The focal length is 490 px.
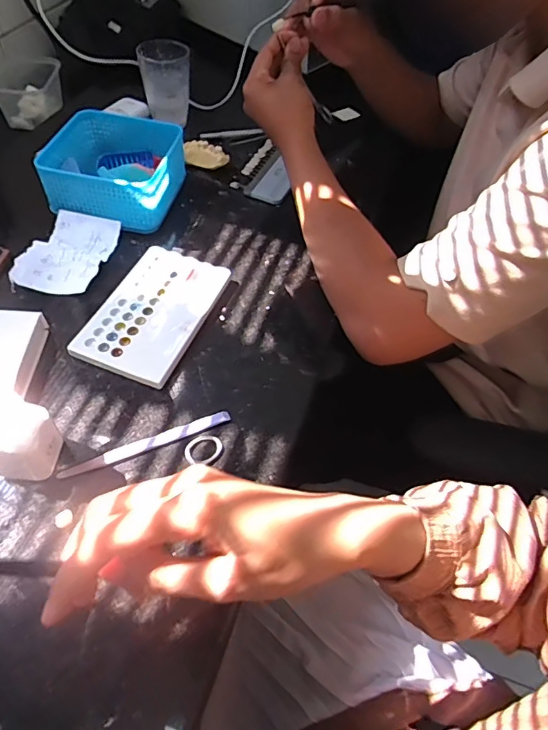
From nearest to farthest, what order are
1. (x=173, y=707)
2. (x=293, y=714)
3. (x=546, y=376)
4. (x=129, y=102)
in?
(x=173, y=707), (x=293, y=714), (x=546, y=376), (x=129, y=102)

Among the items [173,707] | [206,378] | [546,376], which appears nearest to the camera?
[173,707]

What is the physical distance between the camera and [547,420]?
690 millimetres

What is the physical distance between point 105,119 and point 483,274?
496mm

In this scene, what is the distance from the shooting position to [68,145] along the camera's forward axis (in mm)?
583

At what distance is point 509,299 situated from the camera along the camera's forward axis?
1.349 feet

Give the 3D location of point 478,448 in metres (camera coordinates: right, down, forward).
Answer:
(0.246, 0.101, 0.582)

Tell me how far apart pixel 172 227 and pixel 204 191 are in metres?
0.074

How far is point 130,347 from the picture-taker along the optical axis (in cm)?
44.8

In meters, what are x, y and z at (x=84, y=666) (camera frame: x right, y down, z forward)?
(-0.120, 0.191, 0.307)

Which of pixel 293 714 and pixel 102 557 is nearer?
pixel 102 557

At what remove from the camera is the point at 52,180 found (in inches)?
20.76

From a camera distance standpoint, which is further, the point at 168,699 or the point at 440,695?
the point at 440,695

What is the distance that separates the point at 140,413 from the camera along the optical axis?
1.369ft

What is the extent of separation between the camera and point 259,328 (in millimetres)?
485

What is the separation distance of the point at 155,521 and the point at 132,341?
0.861 feet

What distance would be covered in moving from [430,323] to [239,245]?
0.795 feet

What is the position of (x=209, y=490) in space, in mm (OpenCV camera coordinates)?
(-31, 61, 234)

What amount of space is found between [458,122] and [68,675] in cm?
80.3

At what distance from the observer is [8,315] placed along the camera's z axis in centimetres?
43.9

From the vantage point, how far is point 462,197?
647 millimetres

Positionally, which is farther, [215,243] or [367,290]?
[215,243]

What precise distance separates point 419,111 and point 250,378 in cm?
54.2
